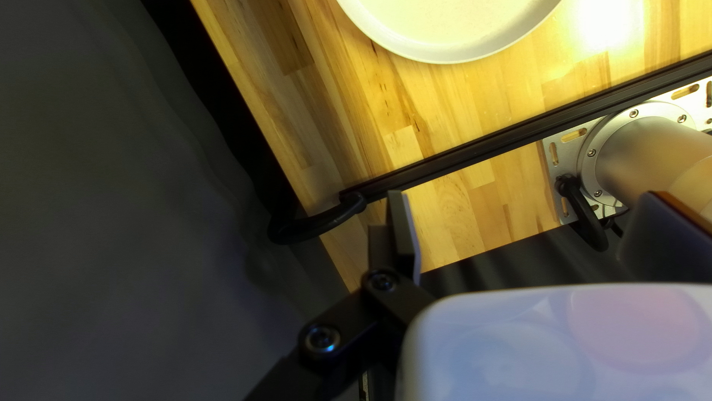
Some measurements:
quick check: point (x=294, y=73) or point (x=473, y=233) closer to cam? Point (x=294, y=73).
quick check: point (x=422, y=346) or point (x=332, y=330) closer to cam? Point (x=422, y=346).
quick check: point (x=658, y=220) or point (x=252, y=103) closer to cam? Point (x=658, y=220).
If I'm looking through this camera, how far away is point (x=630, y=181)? 0.390 m.
